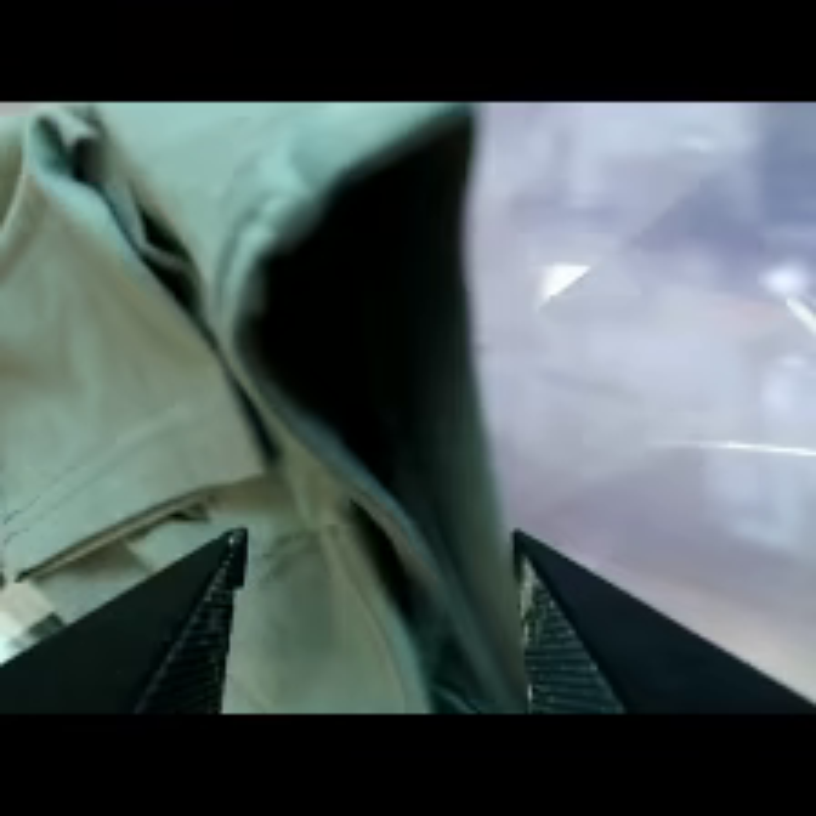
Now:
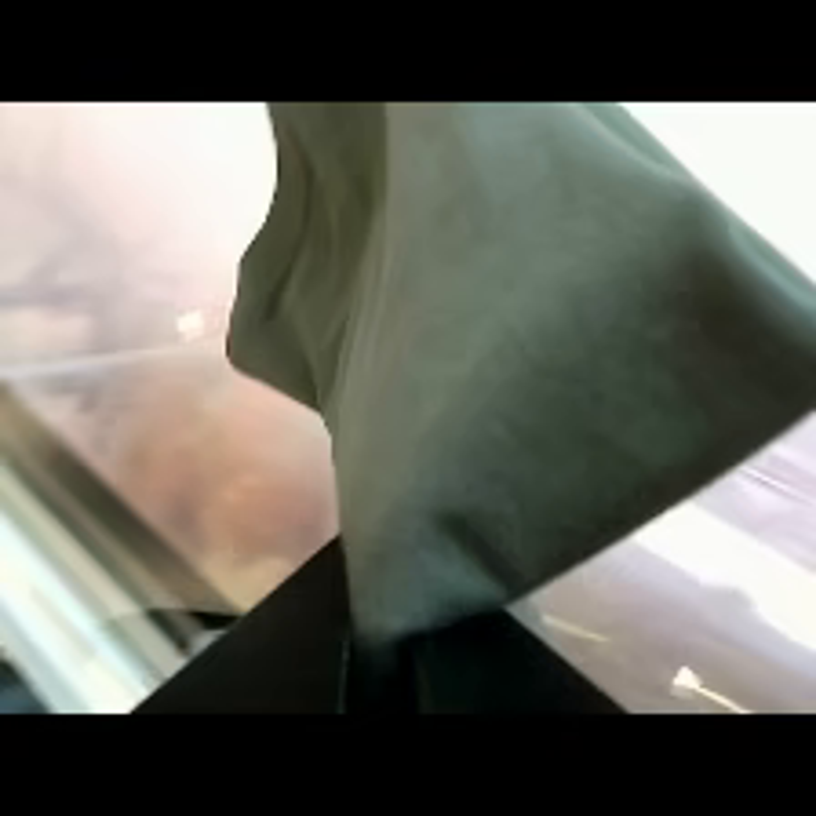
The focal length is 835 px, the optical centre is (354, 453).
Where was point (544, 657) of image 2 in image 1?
on the gripper
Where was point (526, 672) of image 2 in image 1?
on the gripper
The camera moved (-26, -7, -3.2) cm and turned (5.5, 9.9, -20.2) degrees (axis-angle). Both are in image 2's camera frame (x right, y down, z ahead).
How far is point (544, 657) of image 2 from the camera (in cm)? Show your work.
In image 1: it moves with the camera, so can't triangulate
Depth by eye ≈ 11.4 cm
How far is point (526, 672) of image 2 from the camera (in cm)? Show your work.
In image 1: it moves with the camera, so can't triangulate
Depth by eye ≈ 10.7 cm
